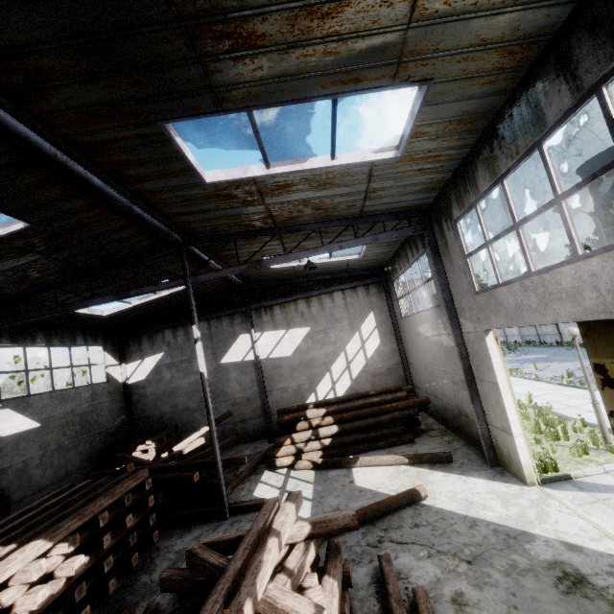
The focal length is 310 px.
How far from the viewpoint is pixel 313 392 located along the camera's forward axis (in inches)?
671

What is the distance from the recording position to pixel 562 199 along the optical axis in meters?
4.79

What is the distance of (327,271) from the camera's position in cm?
1703

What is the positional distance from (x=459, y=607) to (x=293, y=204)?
885 centimetres

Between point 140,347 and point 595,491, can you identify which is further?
point 140,347

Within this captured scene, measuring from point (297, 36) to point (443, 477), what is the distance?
10.4m

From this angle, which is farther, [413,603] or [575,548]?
[575,548]

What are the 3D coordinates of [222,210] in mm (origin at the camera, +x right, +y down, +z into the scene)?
(-2333, -2650, 8438)

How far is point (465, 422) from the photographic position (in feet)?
34.3

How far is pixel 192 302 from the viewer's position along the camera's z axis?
988cm

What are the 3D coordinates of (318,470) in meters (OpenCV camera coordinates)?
(0.40, 5.93, 11.13)

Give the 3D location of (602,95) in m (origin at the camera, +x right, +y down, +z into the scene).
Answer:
(3.73, -2.67, 3.88)

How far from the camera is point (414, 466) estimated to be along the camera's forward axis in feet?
32.2

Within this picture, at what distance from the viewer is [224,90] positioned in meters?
4.61

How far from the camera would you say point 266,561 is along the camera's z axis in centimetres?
389

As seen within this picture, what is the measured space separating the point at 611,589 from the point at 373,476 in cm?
586

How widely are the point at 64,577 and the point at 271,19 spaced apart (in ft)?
32.1

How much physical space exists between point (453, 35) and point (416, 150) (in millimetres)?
2547

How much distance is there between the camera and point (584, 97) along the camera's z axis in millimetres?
4102

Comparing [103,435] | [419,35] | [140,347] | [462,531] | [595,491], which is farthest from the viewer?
[140,347]

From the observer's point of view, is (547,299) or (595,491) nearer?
(547,299)

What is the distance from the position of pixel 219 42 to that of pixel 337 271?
13751mm

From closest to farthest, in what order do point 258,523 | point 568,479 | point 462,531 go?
point 258,523 < point 462,531 < point 568,479
